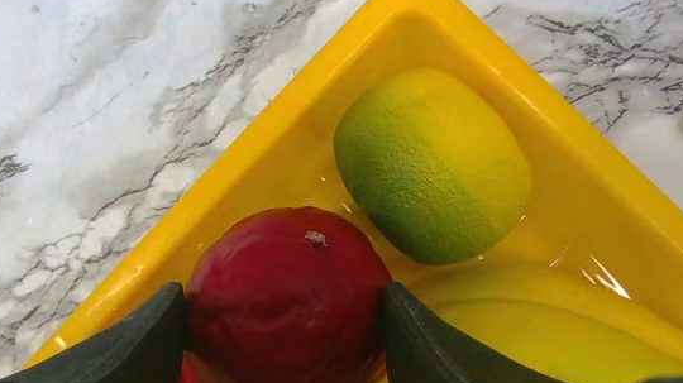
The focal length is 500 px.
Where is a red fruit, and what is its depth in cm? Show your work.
Position in the image: (286, 346)
Edges: (189, 321), (377, 321)
Span in the image = 377 - 189 = 188 px
Physical span ≈ 5.1 cm
Distance from the camera = focal length · physical span / span in the image = 500 · 5.1 / 188 = 13.6 cm
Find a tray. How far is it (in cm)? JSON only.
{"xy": [598, 221], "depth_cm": 17.8}
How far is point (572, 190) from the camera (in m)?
0.175
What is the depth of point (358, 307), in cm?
13.1
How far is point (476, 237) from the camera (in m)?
0.167
